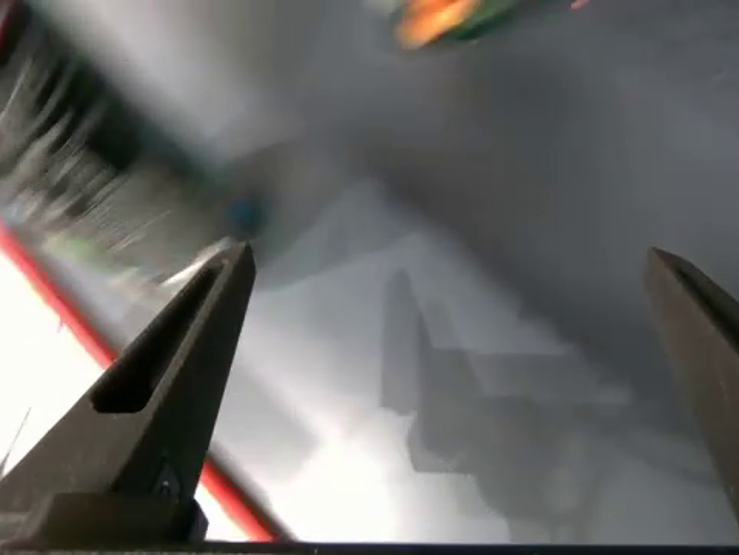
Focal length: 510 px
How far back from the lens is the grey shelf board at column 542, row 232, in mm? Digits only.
254
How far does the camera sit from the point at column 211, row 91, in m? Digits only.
0.307
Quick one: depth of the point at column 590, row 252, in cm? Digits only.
24.8
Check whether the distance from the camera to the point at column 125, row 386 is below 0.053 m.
No.
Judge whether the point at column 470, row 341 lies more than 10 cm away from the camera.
Yes.
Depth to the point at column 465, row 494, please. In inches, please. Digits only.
8.7
